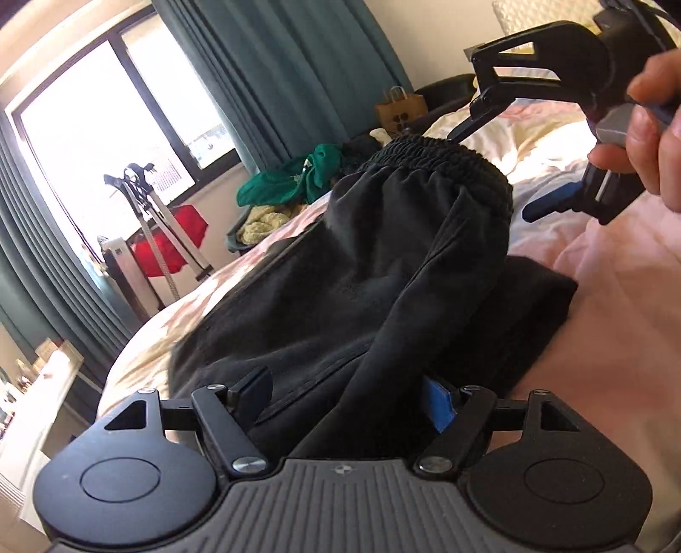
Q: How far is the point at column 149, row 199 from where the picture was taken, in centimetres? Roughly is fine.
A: 107
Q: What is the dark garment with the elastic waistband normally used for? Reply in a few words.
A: Wearing on the lower body
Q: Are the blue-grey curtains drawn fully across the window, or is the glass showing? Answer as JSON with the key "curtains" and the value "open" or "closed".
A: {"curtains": "open"}
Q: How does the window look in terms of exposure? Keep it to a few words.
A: Very bright, mostly overexposed
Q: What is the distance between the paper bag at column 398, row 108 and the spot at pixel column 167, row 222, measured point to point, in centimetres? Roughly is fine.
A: 140
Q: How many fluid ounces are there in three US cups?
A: Three US cups equal 24 US fluid ounces.
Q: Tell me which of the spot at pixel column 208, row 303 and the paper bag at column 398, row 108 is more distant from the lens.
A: paper bag at column 398, row 108
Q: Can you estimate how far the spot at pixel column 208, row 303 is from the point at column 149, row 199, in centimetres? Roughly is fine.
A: 83
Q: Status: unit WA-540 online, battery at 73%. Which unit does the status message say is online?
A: The unit that is online is WA-540.
